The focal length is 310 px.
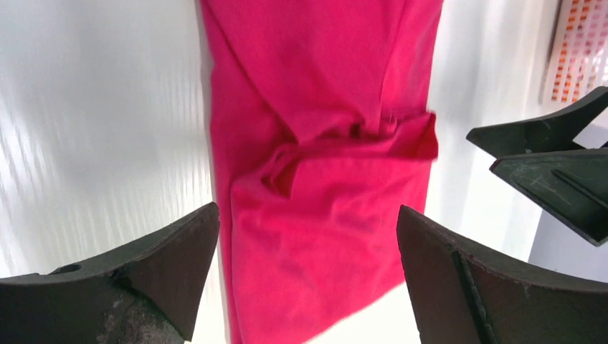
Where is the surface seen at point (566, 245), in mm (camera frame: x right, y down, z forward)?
(559, 154, 667)

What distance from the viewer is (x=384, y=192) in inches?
10.68

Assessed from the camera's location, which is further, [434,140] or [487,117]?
[487,117]

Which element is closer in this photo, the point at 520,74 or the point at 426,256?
the point at 426,256

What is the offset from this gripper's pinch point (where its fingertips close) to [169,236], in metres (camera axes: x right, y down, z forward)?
(-0.044, 0.002, -0.050)

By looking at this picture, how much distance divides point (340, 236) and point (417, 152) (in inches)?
4.00

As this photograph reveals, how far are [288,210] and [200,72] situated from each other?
0.346 ft

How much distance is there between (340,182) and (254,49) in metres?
0.113

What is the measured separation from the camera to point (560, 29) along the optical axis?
1.401 ft

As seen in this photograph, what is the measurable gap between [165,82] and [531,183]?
240 millimetres

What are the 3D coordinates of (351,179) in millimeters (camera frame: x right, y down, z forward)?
(33, 4, 242)

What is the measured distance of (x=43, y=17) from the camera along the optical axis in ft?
0.423

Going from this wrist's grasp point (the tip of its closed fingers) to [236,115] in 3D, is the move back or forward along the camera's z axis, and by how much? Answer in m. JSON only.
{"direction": "forward", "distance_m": 0.037}

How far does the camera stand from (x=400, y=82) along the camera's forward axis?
25.9 centimetres

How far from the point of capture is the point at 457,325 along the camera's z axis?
0.292 ft

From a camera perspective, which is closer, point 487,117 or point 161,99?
point 161,99

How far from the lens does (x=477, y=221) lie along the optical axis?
0.454 meters

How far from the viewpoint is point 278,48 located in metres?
0.186

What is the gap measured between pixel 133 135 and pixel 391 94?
7.52 inches

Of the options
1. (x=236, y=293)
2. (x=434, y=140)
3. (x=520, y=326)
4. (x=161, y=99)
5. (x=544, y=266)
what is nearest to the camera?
(x=520, y=326)

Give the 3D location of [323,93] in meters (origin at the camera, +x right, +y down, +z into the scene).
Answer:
(0.009, -0.055, 0.211)

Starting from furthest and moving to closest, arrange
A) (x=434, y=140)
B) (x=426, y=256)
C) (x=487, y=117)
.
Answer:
(x=487, y=117) → (x=434, y=140) → (x=426, y=256)

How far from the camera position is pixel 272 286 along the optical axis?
22.9 centimetres

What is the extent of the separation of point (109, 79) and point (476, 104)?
36.5 centimetres

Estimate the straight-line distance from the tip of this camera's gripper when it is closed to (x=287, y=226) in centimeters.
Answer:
8.1

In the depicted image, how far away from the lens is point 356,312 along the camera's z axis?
30.2cm

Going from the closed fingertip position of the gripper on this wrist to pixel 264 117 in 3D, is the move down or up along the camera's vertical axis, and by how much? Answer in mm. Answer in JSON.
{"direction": "up", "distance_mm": 54}
